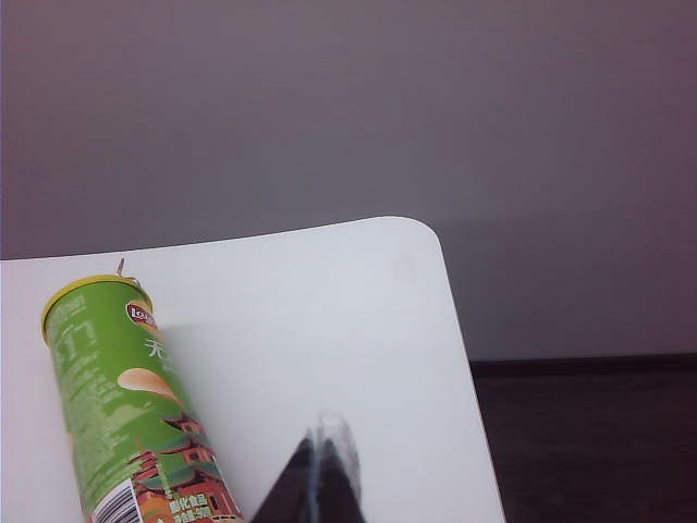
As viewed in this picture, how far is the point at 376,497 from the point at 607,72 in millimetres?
678

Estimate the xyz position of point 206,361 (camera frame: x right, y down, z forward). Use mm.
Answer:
(-109, 74, 364)

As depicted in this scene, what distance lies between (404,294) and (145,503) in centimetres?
24.2

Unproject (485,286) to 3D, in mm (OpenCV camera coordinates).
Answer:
(258, 52, 979)

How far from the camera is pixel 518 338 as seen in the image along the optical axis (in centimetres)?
108.8

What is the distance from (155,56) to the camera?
0.691 m

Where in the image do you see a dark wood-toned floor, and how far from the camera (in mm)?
(587, 435), 1073 mm

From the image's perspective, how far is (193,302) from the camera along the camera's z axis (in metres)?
0.416

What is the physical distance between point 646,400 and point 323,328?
3.415 feet

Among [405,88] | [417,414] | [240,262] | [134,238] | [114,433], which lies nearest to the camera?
[114,433]

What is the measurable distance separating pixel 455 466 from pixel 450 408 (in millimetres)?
40

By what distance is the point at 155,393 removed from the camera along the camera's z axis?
26.8 cm

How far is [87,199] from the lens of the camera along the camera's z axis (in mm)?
847

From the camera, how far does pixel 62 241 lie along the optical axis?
2.981ft

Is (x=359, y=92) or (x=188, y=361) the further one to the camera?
(x=359, y=92)

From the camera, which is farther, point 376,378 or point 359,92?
point 359,92

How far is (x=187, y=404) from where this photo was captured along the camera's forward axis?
280 mm

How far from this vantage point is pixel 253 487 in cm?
28.6
